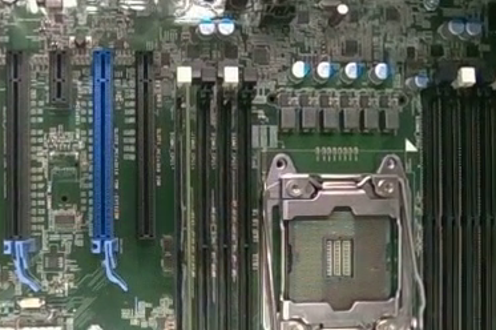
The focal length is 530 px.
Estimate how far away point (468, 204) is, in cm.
26.2
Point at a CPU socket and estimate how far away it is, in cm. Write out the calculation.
Position in the image: (341, 282)
Endpoints: (261, 258), (416, 258)
Apparent size = 416 - 261 = 155 px
Physical size ≈ 7.9 cm
Depth = focal length × physical size / apparent size = 530 × 7.9 / 155 = 27.0 cm
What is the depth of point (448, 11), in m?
0.268
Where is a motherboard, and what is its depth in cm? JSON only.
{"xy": [157, 184], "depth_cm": 26.0}
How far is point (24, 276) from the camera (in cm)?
24.2
